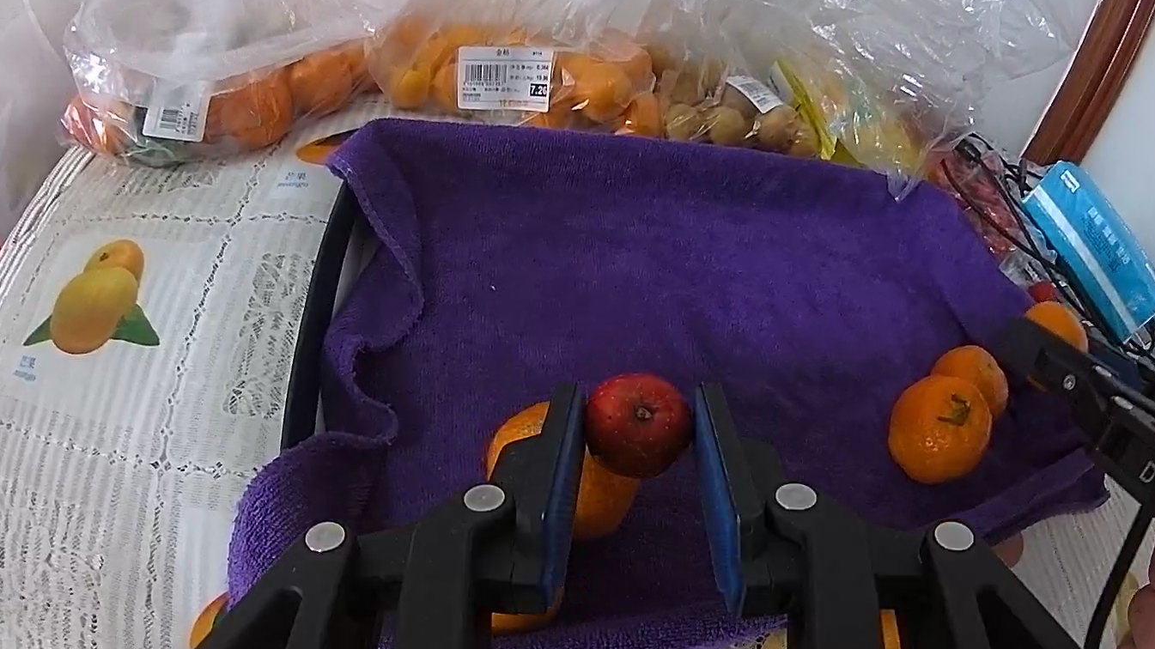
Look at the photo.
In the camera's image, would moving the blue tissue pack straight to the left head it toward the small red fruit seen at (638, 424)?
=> Yes
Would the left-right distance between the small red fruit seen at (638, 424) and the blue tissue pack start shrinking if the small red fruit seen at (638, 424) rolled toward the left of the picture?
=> No
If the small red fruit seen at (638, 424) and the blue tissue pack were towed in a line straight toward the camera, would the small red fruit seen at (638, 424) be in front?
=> Yes
